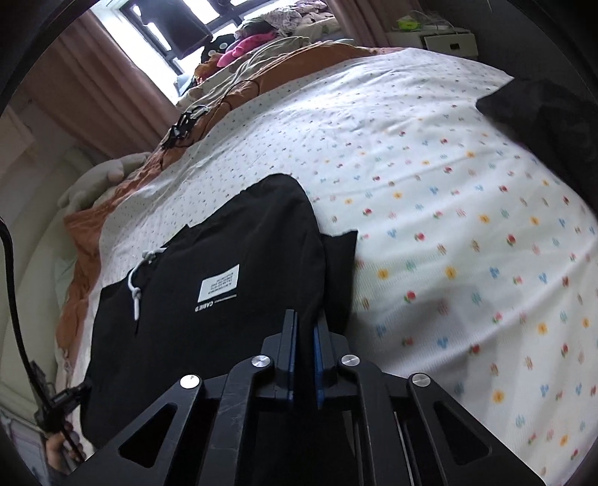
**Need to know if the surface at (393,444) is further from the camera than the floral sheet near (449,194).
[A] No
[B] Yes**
[A] No

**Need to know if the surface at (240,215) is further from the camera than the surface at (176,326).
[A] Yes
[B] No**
[A] Yes

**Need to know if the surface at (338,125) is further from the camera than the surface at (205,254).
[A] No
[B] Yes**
[B] Yes

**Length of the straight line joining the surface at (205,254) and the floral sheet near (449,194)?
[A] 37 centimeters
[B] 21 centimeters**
[B] 21 centimeters

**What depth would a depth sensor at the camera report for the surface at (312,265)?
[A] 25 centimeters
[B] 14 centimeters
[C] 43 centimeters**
[B] 14 centimeters

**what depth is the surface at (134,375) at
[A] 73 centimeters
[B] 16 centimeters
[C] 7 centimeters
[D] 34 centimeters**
[B] 16 centimeters

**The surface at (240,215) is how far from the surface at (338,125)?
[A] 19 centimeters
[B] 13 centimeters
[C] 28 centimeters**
[A] 19 centimeters

